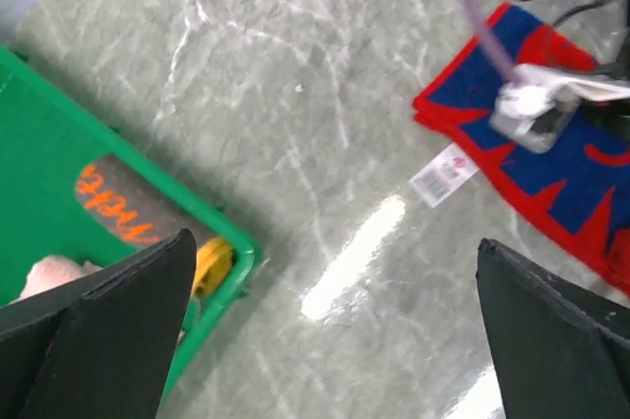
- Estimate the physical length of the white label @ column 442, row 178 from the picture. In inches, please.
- 1.9 inches
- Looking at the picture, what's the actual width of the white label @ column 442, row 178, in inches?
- 1.1 inches
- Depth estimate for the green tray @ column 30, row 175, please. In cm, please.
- 45.3 centimetres
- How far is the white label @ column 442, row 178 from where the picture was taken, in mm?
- 394 millimetres
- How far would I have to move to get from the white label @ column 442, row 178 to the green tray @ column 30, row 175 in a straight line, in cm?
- 37.8 centimetres
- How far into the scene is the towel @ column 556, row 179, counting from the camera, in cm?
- 37.6 centimetres
